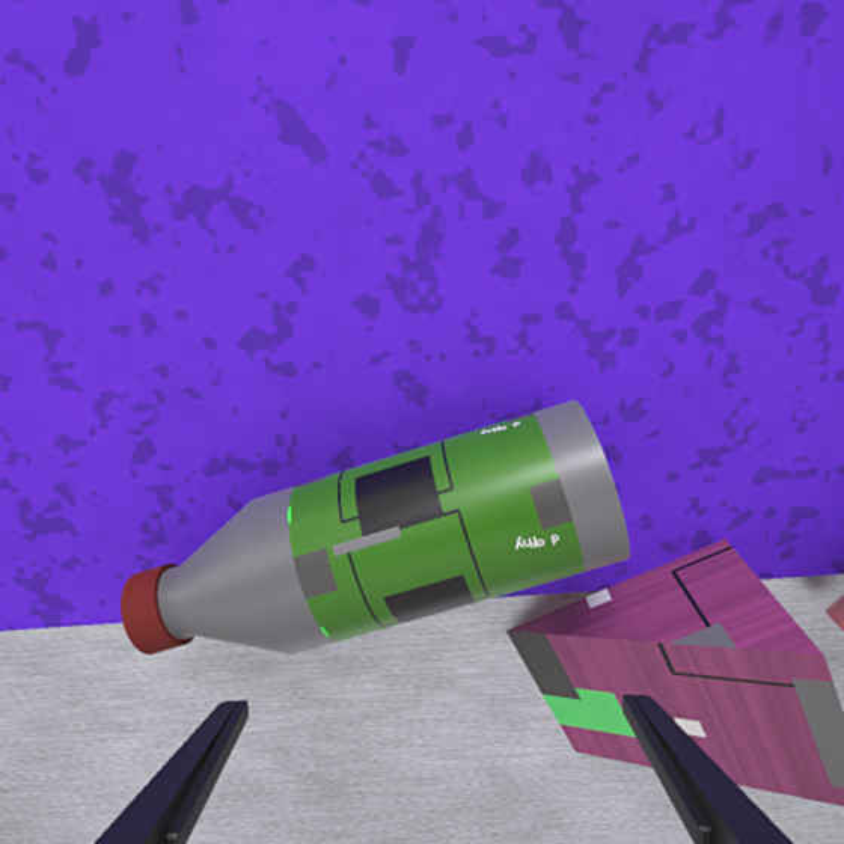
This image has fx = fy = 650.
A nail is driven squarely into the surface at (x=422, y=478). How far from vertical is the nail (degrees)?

65

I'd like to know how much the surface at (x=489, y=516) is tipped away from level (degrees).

28

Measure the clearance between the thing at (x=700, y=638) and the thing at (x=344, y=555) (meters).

0.04

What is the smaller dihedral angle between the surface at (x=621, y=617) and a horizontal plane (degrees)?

90

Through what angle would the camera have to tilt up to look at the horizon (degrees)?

68

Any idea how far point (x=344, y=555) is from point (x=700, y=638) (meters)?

0.13

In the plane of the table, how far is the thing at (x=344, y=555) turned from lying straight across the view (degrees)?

18

